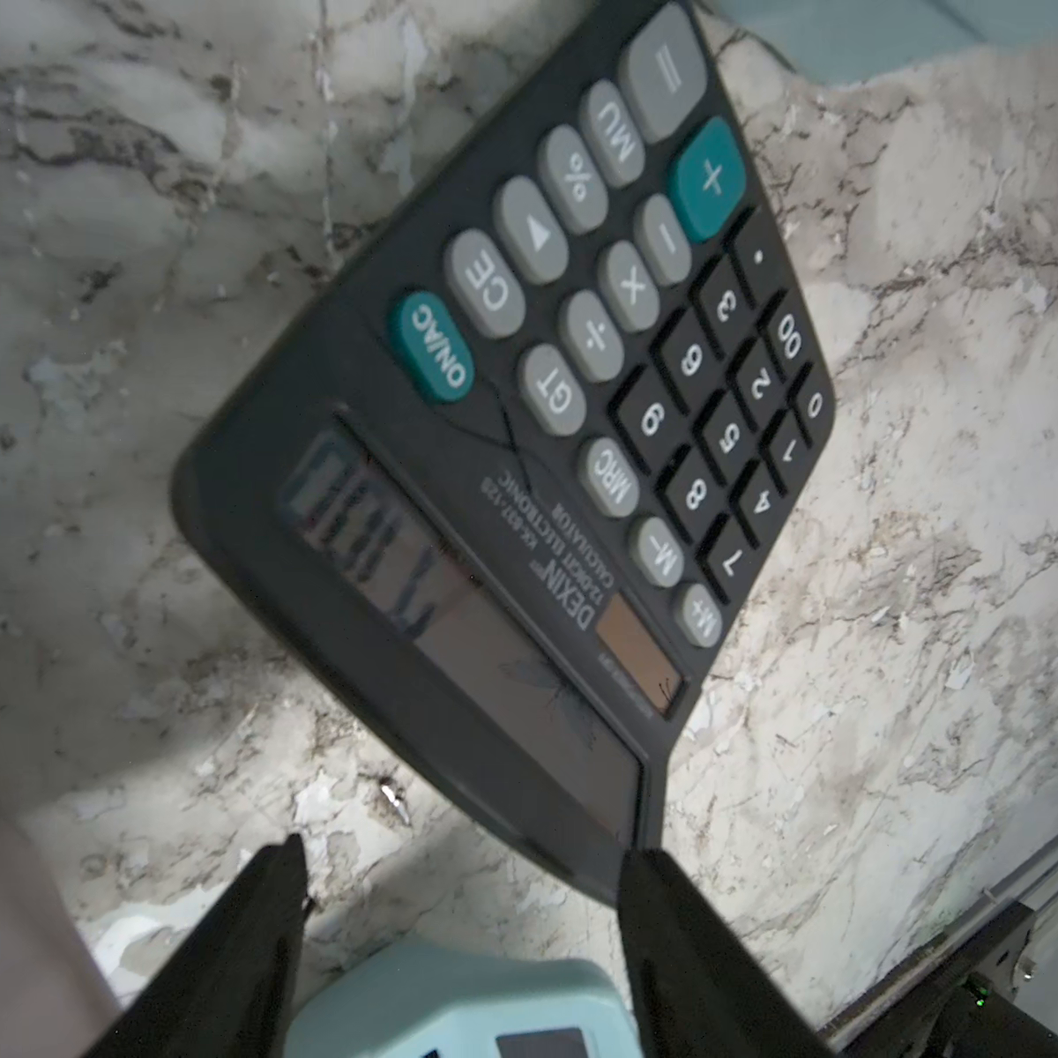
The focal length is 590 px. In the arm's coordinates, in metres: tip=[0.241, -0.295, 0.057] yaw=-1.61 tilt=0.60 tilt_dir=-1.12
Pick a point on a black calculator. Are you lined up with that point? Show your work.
Black calculator: at (567, 412)
Where the gripper would land, going straight down: (363, 751)
Offset right in the picture: about 0.024 m
Offset up in the picture: about 0.068 m
Picture right, in the arm's axes = (cos(yaw), sin(yaw)) = (cos(-1.61), sin(-1.61)) = (-0.039, -0.999)
Picture up, in the arm's axes = (-sin(yaw), cos(yaw)) = (0.999, -0.039)
Move = offset right * picture right + offset up * picture up = 0.024 * (-0.039, -0.999) + 0.068 * (0.999, -0.039) = (0.067, -0.027) m
Goal = tip + move = (0.241, -0.295) + (0.067, -0.027) = (0.308, -0.322) m
Length of the move = sqrt(0.067^2 + (-0.027)^2) = 0.072 m
Lined up (within 0.02 m)? 0.072 >= 0.02, so no
